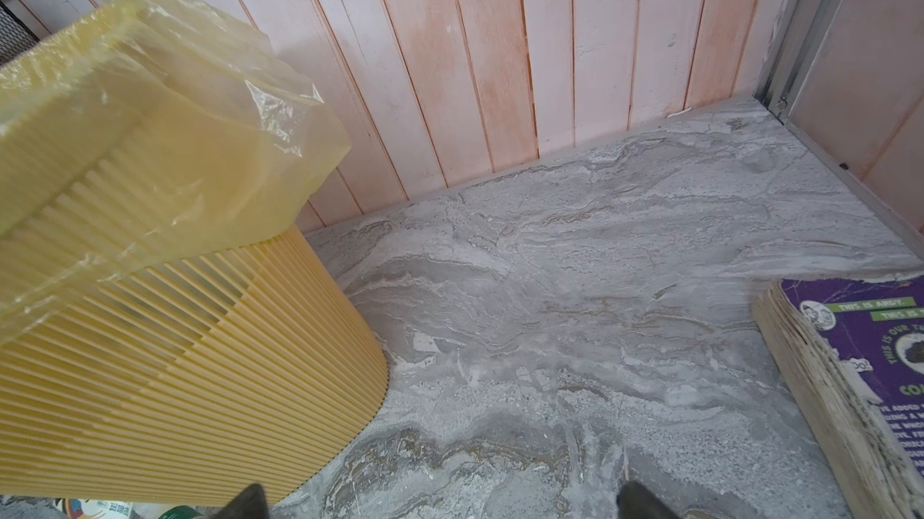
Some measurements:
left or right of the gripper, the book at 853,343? right
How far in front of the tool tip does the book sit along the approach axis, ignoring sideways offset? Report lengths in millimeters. 140
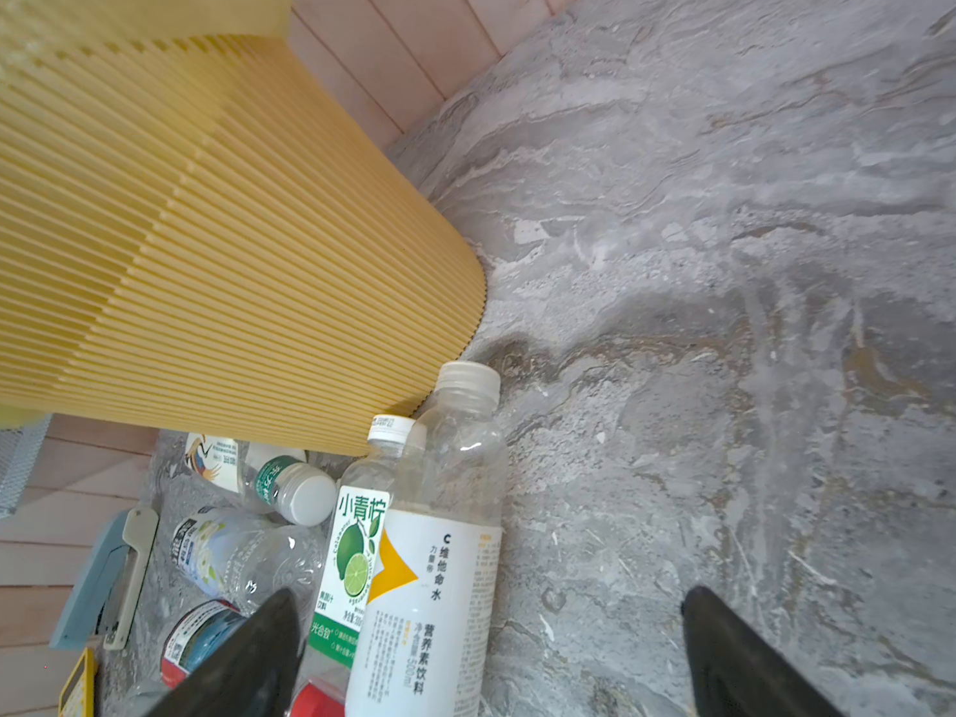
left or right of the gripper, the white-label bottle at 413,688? left
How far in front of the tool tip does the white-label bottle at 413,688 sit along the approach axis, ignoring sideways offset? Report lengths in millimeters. 51
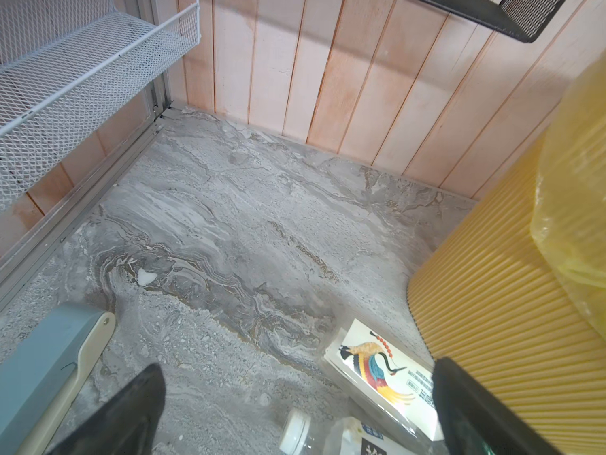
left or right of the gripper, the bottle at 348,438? right
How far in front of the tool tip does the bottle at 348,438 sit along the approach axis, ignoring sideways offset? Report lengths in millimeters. 58
